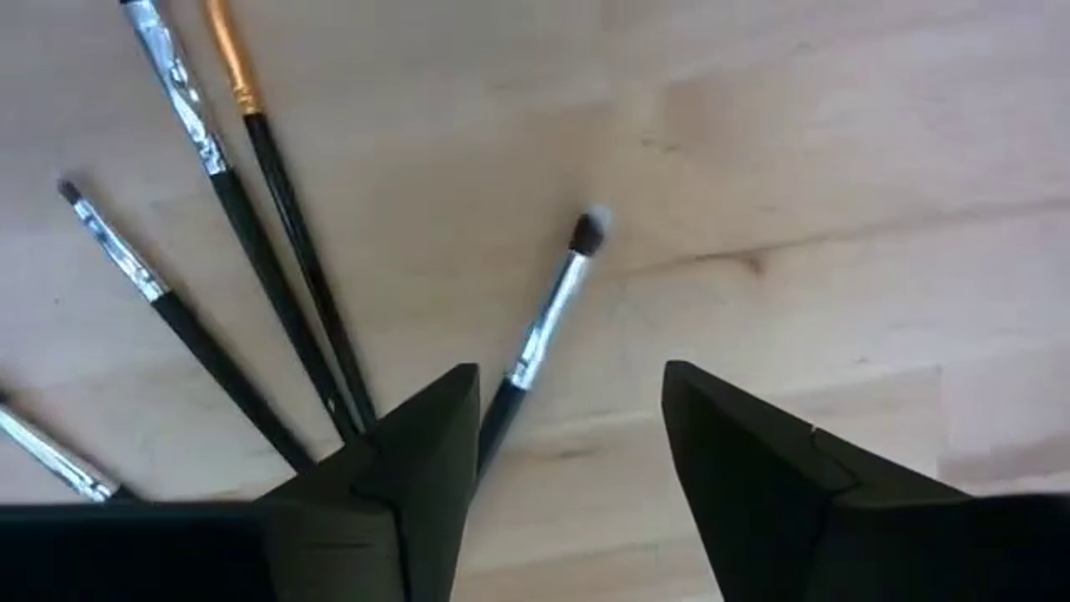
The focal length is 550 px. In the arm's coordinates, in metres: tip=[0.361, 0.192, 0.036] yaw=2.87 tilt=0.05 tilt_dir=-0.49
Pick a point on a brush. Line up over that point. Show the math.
Brush: pixel (592, 226)
Going straight down, the gripper lands at: (578, 307)
Offset right in the image ≈ 0.003 m
Offset up in the image ≈ 0.024 m
Image right, in the arm's axes = (cos(yaw), sin(yaw)) = (cos(2.87), sin(2.87)) = (-0.963, 0.268)
Image up, in the arm's axes = (-sin(yaw), cos(yaw)) = (-0.268, -0.963)
Move = offset right × image right + offset up × image up = 0.003 × (-0.963, 0.268) + 0.024 × (-0.268, -0.963) = (-0.009, -0.022) m
New position = tip + move = (0.361, 0.192) + (-0.009, -0.022) = (0.352, 0.170) m
Length of the move = √((-0.009)² + (-0.022)²) = 0.024 m
Lined up before the move (within 0.02 m)? 0.024 ≥ 0.02, so no
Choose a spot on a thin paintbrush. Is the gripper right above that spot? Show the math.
Thin paintbrush: pixel (246, 97)
Going straight down, the gripper lands at: (578, 307)
Offset right in the image ≈ -0.083 m
Offset up in the image ≈ 0.056 m
Image right, in the arm's axes = (cos(yaw), sin(yaw)) = (cos(2.87), sin(2.87)) = (-0.963, 0.268)
Image up, in the arm's axes = (-sin(yaw), cos(yaw)) = (-0.268, -0.963)
Move = offset right × image right + offset up × image up = -0.083 × (-0.963, 0.268) + 0.056 × (-0.268, -0.963) = (0.065, -0.076) m
New position = tip + move = (0.361, 0.192) + (0.065, -0.076) = (0.426, 0.116) m
Length of the move = √(0.065² + (-0.076)²) = 0.100 m
Lined up (within 0.02 m)? 0.100 ≥ 0.02, so no
